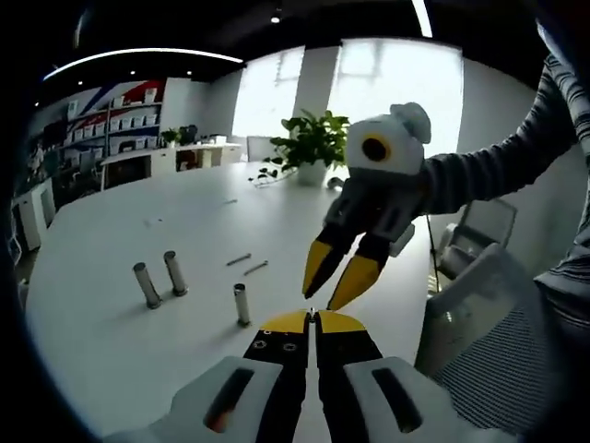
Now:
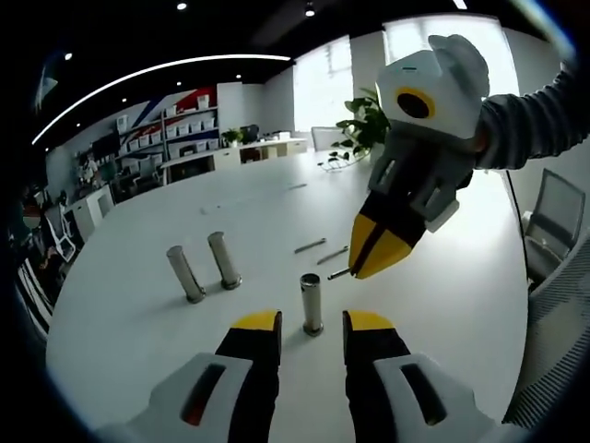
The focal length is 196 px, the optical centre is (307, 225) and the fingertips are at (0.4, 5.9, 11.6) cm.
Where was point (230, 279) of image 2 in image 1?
[180, 288]
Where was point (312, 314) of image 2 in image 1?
[242, 312]
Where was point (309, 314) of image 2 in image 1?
[240, 312]
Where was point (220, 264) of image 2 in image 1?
[174, 277]
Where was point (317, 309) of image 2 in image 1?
[245, 308]
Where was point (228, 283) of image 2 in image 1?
[178, 291]
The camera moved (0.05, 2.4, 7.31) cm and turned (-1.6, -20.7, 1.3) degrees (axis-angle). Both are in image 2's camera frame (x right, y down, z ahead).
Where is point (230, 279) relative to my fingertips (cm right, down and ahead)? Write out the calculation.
Same point in image 1: (180, 288)
Lens distortion: too large to triangulate
Depth ≈ 20.2 cm
Right of the camera ≈ -8.6 cm
Down from the camera ≈ 6.0 cm
From the fingertips = (right, down, depth) - fingertips = (-8.6, 6.0, 20.2) - (0.4, 5.9, 11.6) = (-9.0, 0.1, 8.6) cm
Between the fingers? no
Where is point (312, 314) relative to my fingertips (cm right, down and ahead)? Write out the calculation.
Same point in image 1: (242, 312)
Lens distortion: too large to triangulate
Depth ≈ 14.3 cm
Right of the camera ≈ 0.4 cm
Down from the camera ≈ 7.0 cm
From the fingertips = (right, down, depth) - fingertips = (0.4, 7.0, 14.3) - (0.4, 5.9, 11.6) = (0.0, 1.1, 2.7) cm
Between the fingers? no
